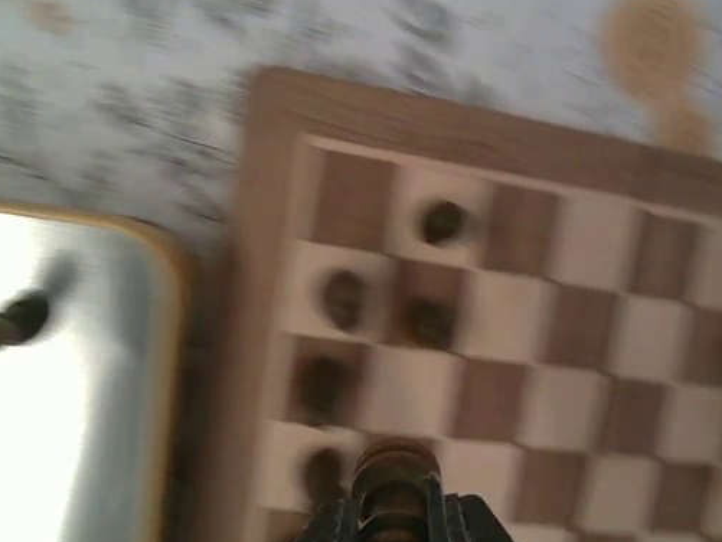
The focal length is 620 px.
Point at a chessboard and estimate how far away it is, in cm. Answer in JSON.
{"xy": [594, 250], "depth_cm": 22.4}
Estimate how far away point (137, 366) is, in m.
0.218
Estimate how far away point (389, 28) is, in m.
0.224
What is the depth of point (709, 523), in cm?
25.0
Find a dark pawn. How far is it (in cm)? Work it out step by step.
Position in the image: (345, 289)
Endpoints: (341, 329), (345, 271)
Apparent size = √((345 − 341)² + (329 − 271)²) = 58 px
Actual size ≈ 1.9 cm
Depth = focal length × actual size ÷ apparent size = 620 × 1.9 ÷ 58 = 20.3 cm
